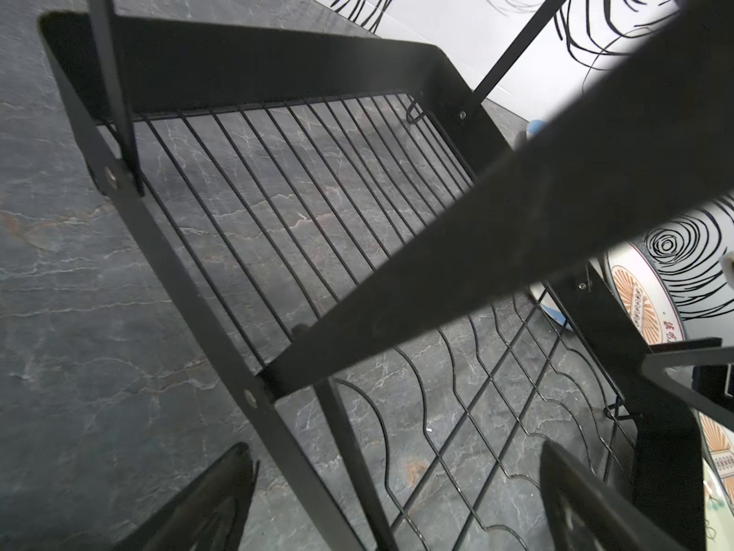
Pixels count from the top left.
### Which way is the dish rack at <246, 62> from the hand, and how far along each of the hand's axes?
[A] right 0.089 meters, then down 0.112 meters, then forward 0.151 meters
[B] right 0.089 meters, then up 0.112 meters, then forward 0.151 meters
[C] left 0.089 meters, then down 0.112 meters, then forward 0.151 meters
[D] left 0.089 meters, then up 0.112 meters, then forward 0.151 meters
[D]

